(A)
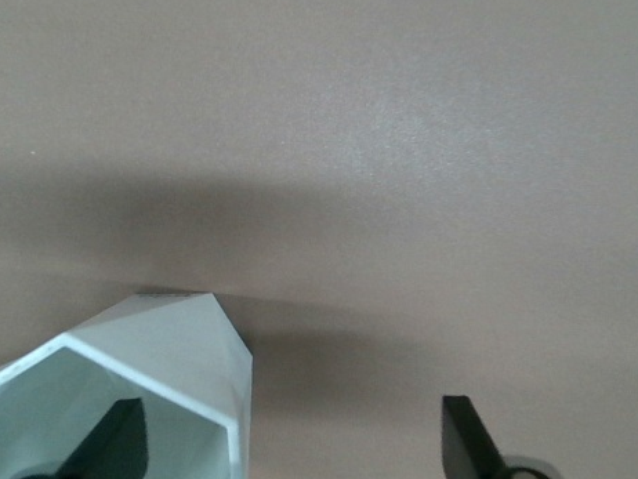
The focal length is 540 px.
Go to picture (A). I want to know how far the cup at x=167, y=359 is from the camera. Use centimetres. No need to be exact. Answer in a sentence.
In camera coordinates, the cup at x=167, y=359 has a depth of 17 cm.
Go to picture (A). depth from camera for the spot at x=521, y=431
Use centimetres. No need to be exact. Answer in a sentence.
The photo places the spot at x=521, y=431 at a depth of 24 cm.
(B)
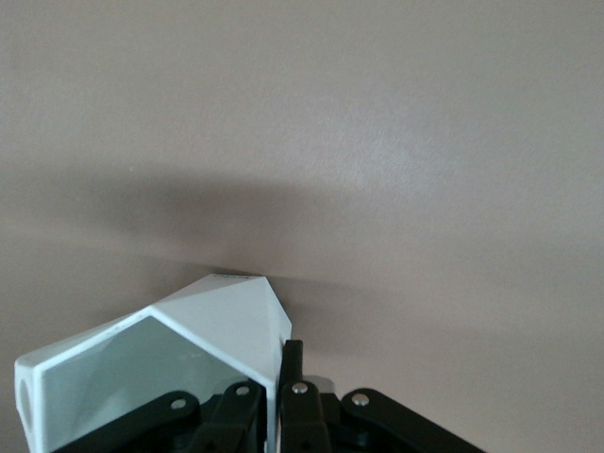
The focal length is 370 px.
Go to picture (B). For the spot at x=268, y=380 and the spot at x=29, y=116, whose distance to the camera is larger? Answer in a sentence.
Of the spot at x=268, y=380 and the spot at x=29, y=116, the more remote from the camera is the spot at x=29, y=116.
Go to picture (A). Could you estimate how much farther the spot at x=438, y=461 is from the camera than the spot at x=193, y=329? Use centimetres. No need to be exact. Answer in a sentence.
Measured from the camera, the spot at x=438, y=461 sits behind the spot at x=193, y=329 by 4 cm.
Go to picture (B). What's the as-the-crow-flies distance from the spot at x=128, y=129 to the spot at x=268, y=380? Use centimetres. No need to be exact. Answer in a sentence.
The vector from the spot at x=128, y=129 to the spot at x=268, y=380 has a length of 16 cm.
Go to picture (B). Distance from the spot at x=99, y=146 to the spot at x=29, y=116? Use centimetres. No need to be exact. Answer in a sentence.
The real-world distance between the spot at x=29, y=116 and the spot at x=99, y=146 is approximately 4 cm.
